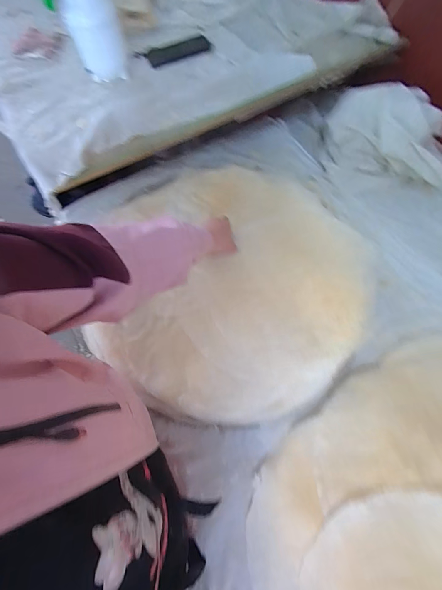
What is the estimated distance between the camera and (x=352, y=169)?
0.764 metres

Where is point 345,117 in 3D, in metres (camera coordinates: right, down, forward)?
(0.295, -0.421, 0.708)

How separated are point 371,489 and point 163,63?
3.397ft

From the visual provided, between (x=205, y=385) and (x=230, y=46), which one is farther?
(x=230, y=46)

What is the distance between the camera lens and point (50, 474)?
0.639 ft

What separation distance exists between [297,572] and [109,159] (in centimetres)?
83.9

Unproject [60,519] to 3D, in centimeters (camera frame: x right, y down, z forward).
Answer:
(-10.2, 14.3, 19.0)

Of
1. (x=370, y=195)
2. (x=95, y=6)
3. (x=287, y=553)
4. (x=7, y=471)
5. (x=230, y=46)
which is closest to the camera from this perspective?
(x=7, y=471)

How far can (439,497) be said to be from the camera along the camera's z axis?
17.19 inches

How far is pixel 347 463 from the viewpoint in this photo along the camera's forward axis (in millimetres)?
494

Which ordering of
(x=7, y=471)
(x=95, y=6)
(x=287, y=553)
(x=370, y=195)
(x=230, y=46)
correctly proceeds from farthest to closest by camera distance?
(x=230, y=46) → (x=370, y=195) → (x=95, y=6) → (x=287, y=553) → (x=7, y=471)

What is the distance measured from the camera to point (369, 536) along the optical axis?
0.441 m

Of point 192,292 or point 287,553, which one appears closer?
point 287,553

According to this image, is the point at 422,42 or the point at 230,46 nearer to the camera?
the point at 422,42

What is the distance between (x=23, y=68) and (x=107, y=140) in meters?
0.436

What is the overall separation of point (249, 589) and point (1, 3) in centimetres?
168.0

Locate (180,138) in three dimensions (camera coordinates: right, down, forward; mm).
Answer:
(-95, -367, 697)

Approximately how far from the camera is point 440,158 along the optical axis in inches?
27.56

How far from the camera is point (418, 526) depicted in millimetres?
431

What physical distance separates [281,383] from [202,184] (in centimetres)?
51.1

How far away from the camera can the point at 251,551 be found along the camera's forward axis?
46.6 cm

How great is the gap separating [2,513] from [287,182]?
77.3 cm

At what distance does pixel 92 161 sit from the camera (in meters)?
0.659
